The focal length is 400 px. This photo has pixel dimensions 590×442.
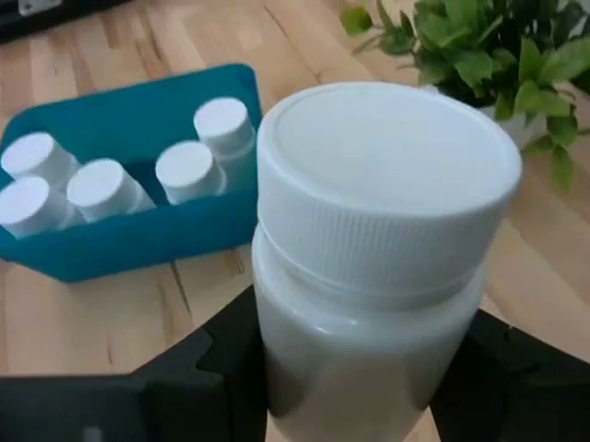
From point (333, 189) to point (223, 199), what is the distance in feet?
0.62

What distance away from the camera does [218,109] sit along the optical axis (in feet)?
0.86

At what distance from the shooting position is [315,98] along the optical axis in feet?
0.21

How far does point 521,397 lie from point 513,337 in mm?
14

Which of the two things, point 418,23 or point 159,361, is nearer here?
point 159,361

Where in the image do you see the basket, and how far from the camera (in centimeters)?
(125, 233), 24.2 centimeters

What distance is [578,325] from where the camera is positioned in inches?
8.89

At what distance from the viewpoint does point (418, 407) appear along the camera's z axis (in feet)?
0.25

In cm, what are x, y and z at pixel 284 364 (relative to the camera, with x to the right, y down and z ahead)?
(-0.2, 2.5, 7.0)

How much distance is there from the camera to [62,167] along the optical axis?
10.61 inches

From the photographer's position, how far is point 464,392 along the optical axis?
73 millimetres

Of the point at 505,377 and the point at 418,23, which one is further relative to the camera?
the point at 418,23

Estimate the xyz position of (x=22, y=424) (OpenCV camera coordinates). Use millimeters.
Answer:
(-25, 18, 36)

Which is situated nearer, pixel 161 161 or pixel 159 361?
pixel 159 361

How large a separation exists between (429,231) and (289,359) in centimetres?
3.5

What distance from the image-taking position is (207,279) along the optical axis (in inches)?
10.87

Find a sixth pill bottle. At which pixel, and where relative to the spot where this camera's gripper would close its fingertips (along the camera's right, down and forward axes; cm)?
(373,246), offset (-0.4, -1.7, -6.1)

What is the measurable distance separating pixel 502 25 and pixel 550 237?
139 millimetres

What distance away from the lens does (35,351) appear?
0.862ft
